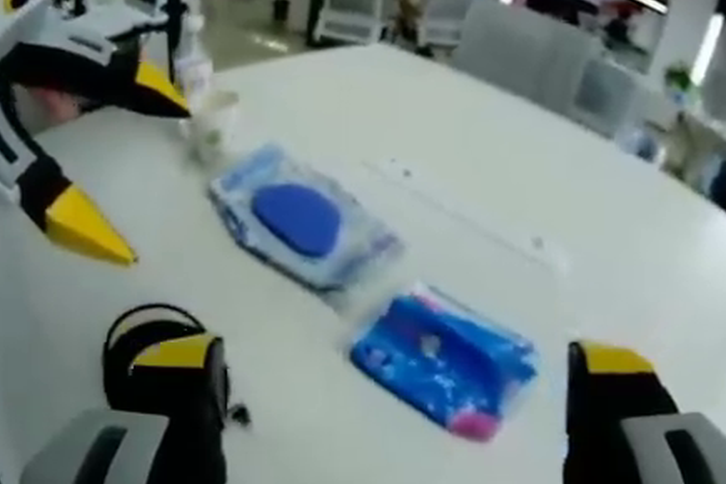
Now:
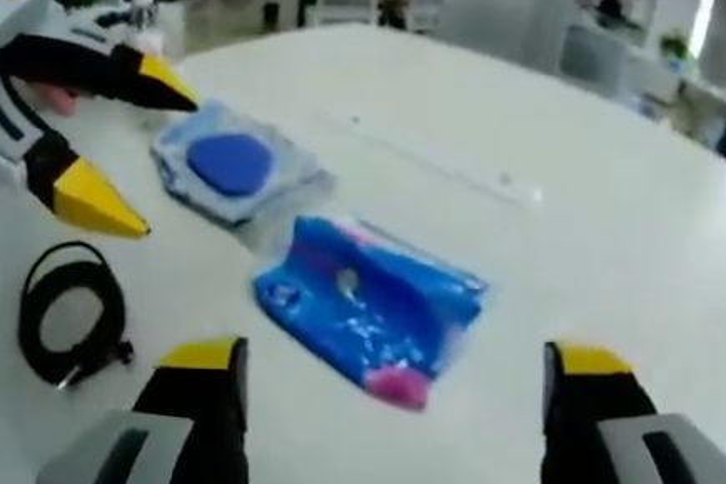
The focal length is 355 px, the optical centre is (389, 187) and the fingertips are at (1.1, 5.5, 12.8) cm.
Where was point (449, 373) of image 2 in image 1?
[512, 419]
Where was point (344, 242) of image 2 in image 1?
[430, 315]
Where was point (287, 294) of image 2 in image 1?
[382, 357]
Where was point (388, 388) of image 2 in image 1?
[465, 428]
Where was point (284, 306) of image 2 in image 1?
[380, 366]
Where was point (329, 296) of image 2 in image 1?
[416, 357]
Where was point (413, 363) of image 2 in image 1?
[483, 408]
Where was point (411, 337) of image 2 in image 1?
[481, 389]
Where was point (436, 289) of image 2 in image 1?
[498, 352]
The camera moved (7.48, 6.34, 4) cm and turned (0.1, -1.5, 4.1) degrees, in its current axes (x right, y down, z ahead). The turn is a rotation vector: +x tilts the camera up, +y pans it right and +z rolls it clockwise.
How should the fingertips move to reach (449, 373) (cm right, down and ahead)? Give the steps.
In image 1: (512, 419)
Lens distortion: too large to triangulate
Depth by eye ≈ 18.6 cm
Right of the camera ≈ 3.5 cm
Down from the camera ≈ 10.9 cm
From the fingertips = (right, down, depth) − fingertips = (3.5, 10.9, 18.6) − (1.1, 5.5, 12.8) = (2.4, 5.4, 5.8) cm
Between the fingers? no
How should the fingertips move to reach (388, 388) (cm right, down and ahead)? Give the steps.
In image 1: (465, 428)
Lens distortion: too large to triangulate
Depth by eye ≈ 17.0 cm
Right of the camera ≈ -0.1 cm
Down from the camera ≈ 10.8 cm
From the fingertips = (right, down, depth) − fingertips = (-0.1, 10.8, 17.0) − (1.1, 5.5, 12.8) = (-1.2, 5.3, 4.2) cm
Between the fingers? no
